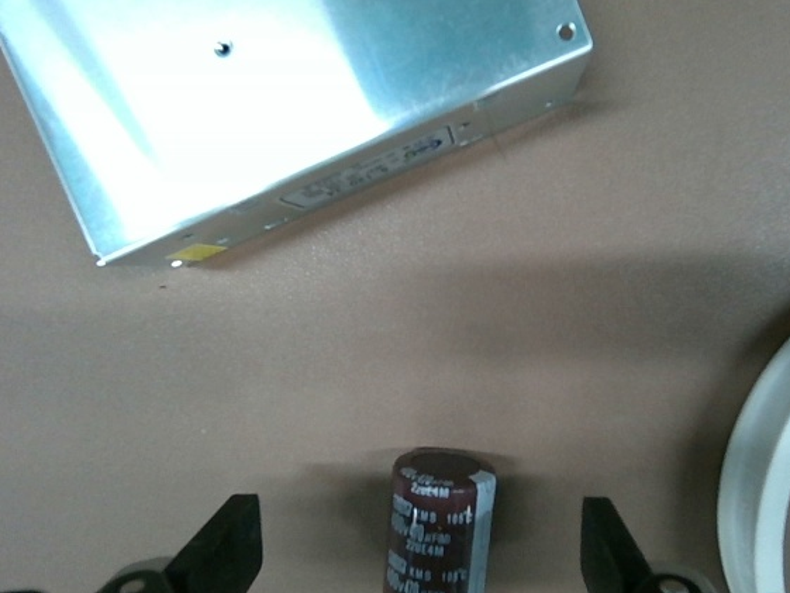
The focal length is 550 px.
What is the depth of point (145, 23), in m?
0.128
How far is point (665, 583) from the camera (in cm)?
10.6
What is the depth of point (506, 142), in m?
0.162
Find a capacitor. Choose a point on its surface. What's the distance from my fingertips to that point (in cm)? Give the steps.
Where the fingertips would meet: at (420, 526), depth ≈ 16.4 cm
Capacitor: at (442, 489), depth ≈ 14.5 cm
Ahead = object depth - fingertip depth = 14.5 - 16.4 = -1.9 cm
Right of the fingertips ≈ 0.7 cm
Down from the fingertips ≈ -1.7 cm
Total distance = sqrt(ahead^2 + right^2 + down^2) = sqrt((-1.9)^2 + 0.7^2 + (-1.7)^2) = 2.6 cm
